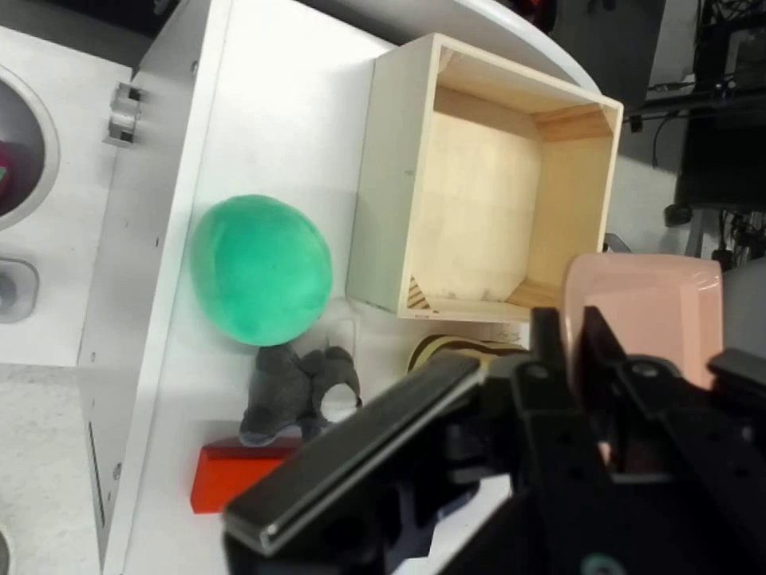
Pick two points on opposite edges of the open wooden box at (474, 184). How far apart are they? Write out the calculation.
Physical span ≈ 14.6 cm
Edge pixels: (360, 167), (607, 204)
Span in pixels = √((607 − 360)² + (204 − 167)²) = 250 px
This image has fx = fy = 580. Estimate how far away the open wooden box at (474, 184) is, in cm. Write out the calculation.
Depth = focal length × physical span ÷ span in pixels = 580 × 14.6 ÷ 250 = 33.9 cm
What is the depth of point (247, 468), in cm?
29.6
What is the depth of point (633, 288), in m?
0.185
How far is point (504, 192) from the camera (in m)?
0.380
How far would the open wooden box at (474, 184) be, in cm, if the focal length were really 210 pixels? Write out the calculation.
Depth = focal length × physical span ÷ span in pixels = 210 × 14.6 ÷ 250 = 12.3 cm
